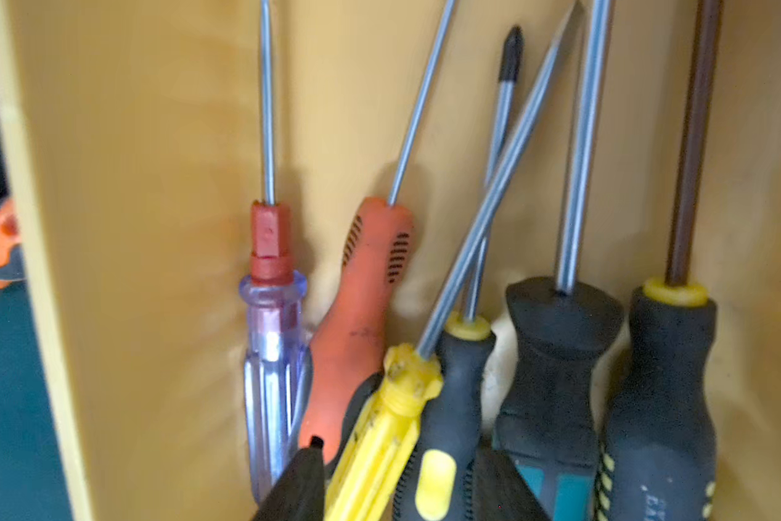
What forward advance puts the fingertips level with the screwdriver at pixel (445,452)? Answer: About 0.019 m.
Test item: indicate whether the screwdriver at pixel (445,452) is located left or right of the gripper. Answer: Right.
